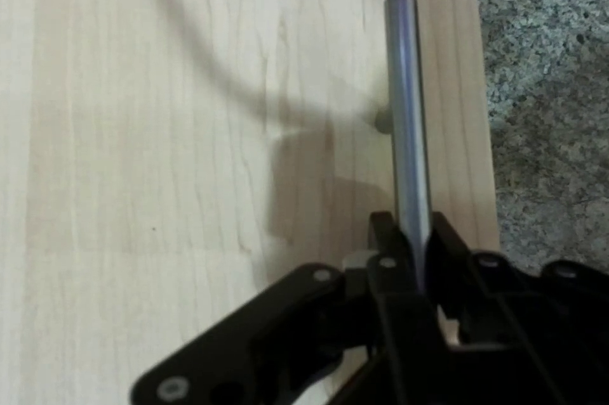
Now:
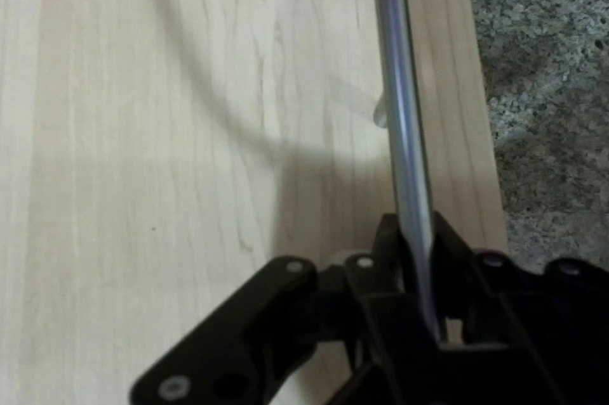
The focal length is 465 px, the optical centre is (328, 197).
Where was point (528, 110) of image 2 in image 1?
[508, 101]
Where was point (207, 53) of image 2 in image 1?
[209, 50]
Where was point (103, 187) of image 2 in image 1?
[103, 185]
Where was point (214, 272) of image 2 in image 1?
[214, 273]
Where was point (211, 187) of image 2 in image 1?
[212, 189]
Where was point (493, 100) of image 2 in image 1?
hidden
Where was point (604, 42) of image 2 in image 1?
[585, 37]
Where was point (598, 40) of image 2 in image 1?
[580, 35]
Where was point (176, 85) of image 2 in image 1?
[177, 83]
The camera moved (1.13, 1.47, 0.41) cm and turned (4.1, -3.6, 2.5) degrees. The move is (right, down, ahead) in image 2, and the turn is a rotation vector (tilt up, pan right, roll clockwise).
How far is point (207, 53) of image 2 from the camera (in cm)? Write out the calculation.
Same point in image 1: (209, 50)
Lens distortion: small
Without the rotation = (209, 50) rotated by (-4.1, 3.6, -2.5) degrees = (236, 92)
Parallax in y = 92 − 53 = 39 px
Pixels from centre = 92 − 197 = -105 px
Depth = (focal length × move down − pixels from centre × move ahead) ÷ parallax = (465 × 1.47 − (-105) × 0.41) ÷ 39 = (683.55 − (-43.05)) ÷ 39 = 726.6 ÷ 39 = 18.6 cm
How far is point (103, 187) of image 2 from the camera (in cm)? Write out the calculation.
Same point in image 1: (103, 185)
Lens distortion: small
Without the rotation = (103, 185) rotated by (-4.1, 3.6, -2.5) degrees = (138, 227)
Parallax in y = 227 − 187 = 40 px
Pixels from centre = 227 − 197 = 30 px
Depth = (focal length × move down − pixels from centre × move ahead) ÷ parallax = (465 × 1.47 − 30 × 0.41) ÷ 40 = (683.55 − 12.3) ÷ 40 = 671.25 ÷ 40 = 16.8 cm
